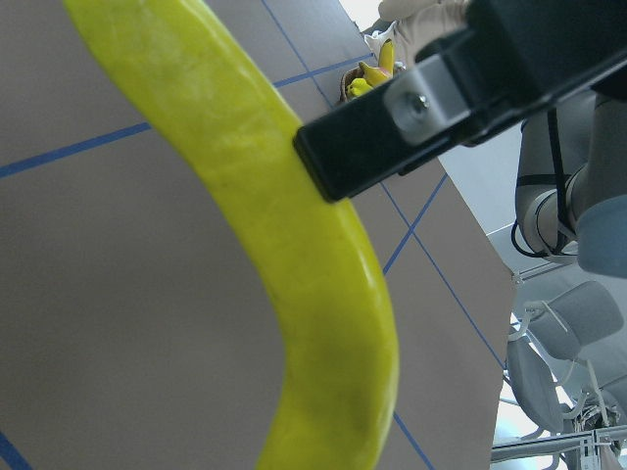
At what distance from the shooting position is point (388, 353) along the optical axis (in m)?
0.133

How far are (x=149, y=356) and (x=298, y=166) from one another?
1.285 feet

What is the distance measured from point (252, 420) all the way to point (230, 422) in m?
0.030

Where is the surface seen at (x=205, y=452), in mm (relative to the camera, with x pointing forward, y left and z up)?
(460, 110, -219)

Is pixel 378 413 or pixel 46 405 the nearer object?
pixel 378 413

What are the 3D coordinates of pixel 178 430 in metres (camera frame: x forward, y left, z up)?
(0.450, 0.133, -0.192)

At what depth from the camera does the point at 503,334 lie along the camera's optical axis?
1140 millimetres

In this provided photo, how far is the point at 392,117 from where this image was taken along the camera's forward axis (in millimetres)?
126

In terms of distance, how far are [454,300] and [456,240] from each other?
0.648ft

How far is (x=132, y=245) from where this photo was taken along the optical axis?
49.5 centimetres

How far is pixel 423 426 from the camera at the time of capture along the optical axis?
74.8 cm

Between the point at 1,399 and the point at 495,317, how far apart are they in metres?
1.058

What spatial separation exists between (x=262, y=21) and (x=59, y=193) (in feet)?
1.960

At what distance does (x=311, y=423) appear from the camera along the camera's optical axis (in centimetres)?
13.8

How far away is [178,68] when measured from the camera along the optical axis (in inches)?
4.92

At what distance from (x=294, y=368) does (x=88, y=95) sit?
513 mm

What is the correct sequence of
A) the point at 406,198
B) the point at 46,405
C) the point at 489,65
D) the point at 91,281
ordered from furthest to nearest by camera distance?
the point at 406,198, the point at 91,281, the point at 46,405, the point at 489,65

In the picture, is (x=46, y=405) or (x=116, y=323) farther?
(x=116, y=323)

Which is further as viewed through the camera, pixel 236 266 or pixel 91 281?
pixel 236 266

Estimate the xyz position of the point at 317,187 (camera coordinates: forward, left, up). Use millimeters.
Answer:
(130, -1, 14)

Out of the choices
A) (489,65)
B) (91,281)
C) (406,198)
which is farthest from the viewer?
(406,198)

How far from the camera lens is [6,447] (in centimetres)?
34.7

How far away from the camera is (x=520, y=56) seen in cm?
12.1
